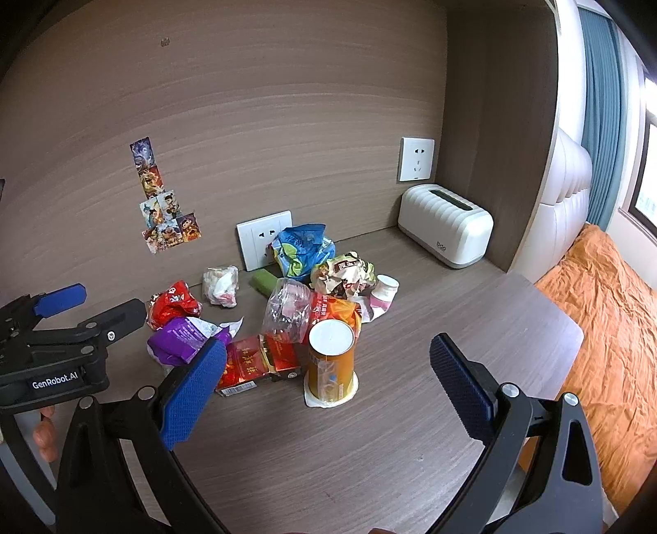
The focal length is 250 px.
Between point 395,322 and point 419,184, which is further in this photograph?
point 419,184

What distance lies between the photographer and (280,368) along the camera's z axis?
23.9 centimetres

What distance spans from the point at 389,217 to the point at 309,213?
178mm

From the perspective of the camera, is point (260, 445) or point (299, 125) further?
point (299, 125)

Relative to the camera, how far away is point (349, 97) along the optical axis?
1.026 feet

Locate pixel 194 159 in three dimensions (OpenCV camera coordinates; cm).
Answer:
(-17.3, -14.4, 27.2)

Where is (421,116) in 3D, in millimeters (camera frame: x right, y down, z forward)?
(175, -286, 383)

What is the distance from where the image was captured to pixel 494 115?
0.304m

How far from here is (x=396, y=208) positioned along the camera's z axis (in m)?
0.490

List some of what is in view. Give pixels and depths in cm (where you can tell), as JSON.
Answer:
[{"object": "crushed clear plastic bottle", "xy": [288, 312]}, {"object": "crumpled paper ball", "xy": [343, 273], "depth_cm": 29.8}, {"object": "desk", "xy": [472, 329], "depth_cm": 30.7}, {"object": "red carton", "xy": [259, 366], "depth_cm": 23.4}, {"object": "orange can", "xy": [331, 366], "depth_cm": 19.4}, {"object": "wall socket", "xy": [263, 242], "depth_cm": 38.5}]

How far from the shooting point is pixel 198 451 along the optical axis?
183 millimetres

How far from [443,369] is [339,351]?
107 millimetres

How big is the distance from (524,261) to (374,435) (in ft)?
2.064

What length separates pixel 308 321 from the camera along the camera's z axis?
255 millimetres

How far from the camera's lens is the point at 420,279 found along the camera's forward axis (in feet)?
1.274

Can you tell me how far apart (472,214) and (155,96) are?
0.497 metres

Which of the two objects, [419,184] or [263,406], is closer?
[263,406]

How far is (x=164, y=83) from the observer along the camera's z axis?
190mm
